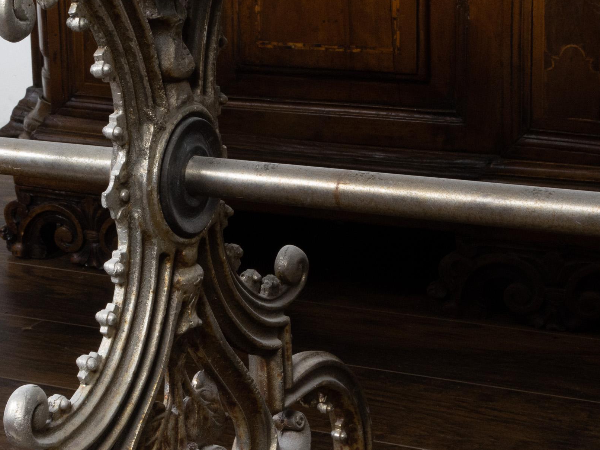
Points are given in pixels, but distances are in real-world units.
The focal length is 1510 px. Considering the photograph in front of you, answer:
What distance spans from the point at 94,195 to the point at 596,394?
84cm

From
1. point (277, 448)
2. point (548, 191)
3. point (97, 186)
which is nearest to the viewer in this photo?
point (548, 191)

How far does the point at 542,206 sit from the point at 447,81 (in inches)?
47.3

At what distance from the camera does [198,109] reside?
108 cm

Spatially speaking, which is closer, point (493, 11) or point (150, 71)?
point (150, 71)

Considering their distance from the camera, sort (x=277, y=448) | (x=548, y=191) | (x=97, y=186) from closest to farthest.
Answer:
(x=548, y=191)
(x=277, y=448)
(x=97, y=186)

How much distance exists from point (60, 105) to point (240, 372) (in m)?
1.26

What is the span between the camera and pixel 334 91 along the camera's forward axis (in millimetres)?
2168

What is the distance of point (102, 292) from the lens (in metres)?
2.22

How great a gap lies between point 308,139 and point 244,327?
1048 mm

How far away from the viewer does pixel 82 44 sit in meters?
2.28

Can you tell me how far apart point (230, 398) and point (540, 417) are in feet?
2.33

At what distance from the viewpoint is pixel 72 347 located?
1996 mm

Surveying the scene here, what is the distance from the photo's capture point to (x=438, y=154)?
2.12 meters

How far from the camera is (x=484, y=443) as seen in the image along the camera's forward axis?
67.4 inches

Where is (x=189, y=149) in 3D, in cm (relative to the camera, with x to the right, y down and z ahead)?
(-8, -5, 107)

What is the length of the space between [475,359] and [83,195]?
689mm

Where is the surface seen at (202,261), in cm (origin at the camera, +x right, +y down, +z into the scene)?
(-7, 3, 110)

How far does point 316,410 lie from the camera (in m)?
1.81

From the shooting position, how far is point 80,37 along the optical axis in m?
2.27

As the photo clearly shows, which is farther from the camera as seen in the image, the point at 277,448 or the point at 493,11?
the point at 493,11

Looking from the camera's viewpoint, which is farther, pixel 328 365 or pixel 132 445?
pixel 328 365

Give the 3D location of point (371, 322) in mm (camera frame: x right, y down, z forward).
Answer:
(99, 136, 2123)
